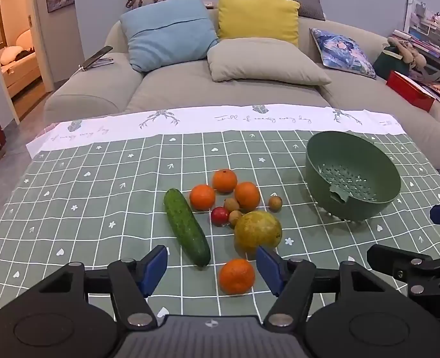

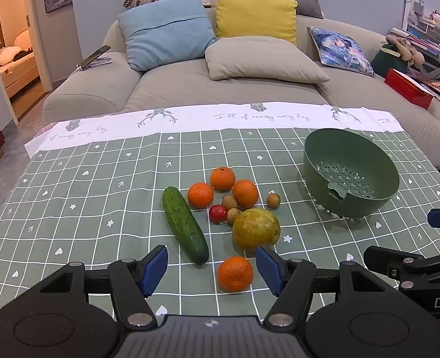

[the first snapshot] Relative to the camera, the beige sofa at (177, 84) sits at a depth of 82.8 cm.
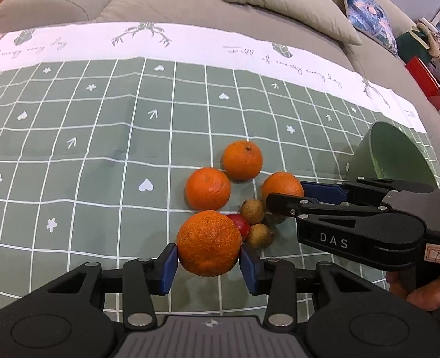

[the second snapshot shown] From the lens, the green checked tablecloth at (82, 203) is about 40.4 cm away.
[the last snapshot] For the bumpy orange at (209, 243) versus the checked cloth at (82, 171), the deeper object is the checked cloth.
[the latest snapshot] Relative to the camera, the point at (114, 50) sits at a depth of 33.5 cm.
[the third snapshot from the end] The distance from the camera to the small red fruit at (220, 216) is 36.9 cm.
